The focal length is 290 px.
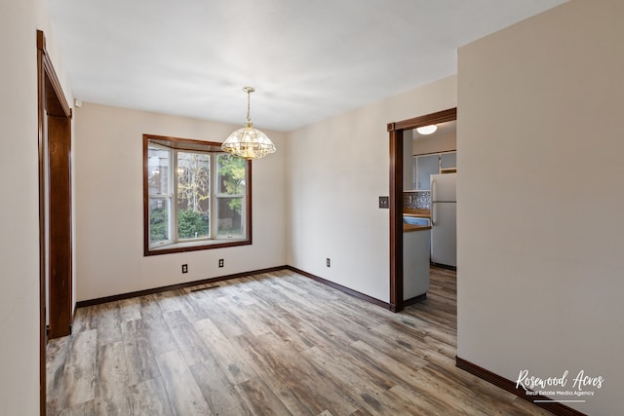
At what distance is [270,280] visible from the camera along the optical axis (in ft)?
14.8

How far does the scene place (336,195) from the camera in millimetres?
4059

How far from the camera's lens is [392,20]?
190cm

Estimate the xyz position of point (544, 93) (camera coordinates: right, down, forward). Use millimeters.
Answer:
(1447, -716, 1788)

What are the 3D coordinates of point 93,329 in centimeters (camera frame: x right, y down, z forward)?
(-216, 120, 284)

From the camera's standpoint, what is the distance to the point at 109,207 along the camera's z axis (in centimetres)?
356

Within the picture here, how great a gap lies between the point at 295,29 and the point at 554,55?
163 centimetres

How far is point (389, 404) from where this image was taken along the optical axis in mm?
1821

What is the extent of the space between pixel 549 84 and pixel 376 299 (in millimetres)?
2631

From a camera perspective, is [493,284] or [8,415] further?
[493,284]

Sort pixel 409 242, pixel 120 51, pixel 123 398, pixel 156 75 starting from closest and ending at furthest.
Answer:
pixel 123 398, pixel 120 51, pixel 156 75, pixel 409 242

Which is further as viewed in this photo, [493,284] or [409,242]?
[409,242]

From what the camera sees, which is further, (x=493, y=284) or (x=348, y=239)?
(x=348, y=239)

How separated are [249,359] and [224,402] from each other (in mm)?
486

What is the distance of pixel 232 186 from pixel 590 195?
14.1ft

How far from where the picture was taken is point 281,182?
508 cm

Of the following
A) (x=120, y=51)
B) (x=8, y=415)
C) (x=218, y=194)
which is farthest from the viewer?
(x=218, y=194)

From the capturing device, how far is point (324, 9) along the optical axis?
177 cm

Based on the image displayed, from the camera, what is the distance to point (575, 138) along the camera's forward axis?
5.49 ft

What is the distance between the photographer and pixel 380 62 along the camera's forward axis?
96.9 inches

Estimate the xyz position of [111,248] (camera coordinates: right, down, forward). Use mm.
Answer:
(-2493, 509, 3574)

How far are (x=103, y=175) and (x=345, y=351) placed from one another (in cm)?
343

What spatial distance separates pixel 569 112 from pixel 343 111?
2.53m
